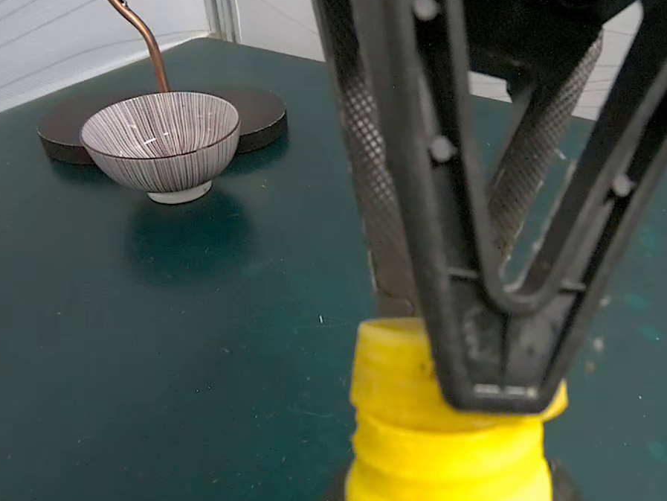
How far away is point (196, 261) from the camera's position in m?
0.393

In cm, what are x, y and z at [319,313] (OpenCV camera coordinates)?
(-0.5, 3.7, 34.2)

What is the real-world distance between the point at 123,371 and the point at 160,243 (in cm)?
11.1

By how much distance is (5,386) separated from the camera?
1.071ft

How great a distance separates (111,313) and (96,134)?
15.0cm

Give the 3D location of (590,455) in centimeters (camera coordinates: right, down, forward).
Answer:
(13.6, 10.2, 24.7)

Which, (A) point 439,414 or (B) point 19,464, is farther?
(B) point 19,464

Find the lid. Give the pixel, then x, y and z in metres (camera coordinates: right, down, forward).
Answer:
[392, 376], at (0.009, 0.017, 0.074)

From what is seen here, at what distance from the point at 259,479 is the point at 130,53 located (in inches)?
23.94

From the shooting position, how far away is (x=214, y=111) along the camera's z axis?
465 mm

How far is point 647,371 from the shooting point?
0.281 meters

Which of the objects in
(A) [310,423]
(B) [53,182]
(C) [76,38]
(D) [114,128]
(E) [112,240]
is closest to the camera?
(A) [310,423]

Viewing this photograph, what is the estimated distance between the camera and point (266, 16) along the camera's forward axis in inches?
30.07

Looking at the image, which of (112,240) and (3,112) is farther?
(3,112)

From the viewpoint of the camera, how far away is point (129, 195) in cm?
46.4

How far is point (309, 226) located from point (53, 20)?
1.377 feet

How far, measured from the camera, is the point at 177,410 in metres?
0.300

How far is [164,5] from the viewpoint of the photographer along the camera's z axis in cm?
73.6
